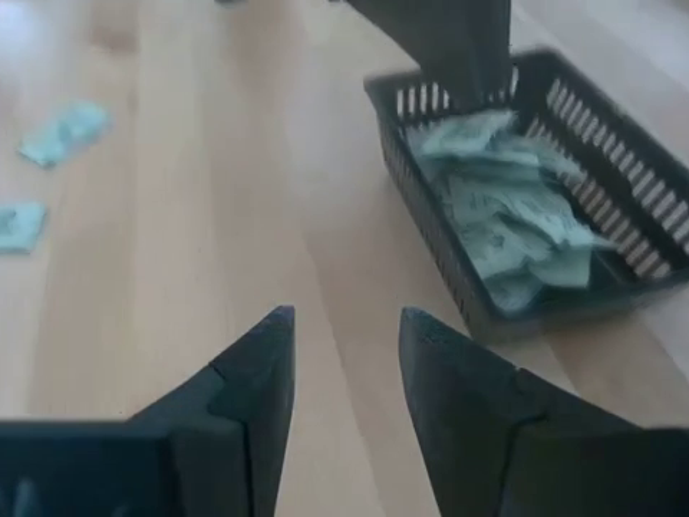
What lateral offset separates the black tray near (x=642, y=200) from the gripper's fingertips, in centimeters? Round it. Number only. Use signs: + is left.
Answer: -15
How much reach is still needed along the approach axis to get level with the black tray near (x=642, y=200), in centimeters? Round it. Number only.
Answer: 11
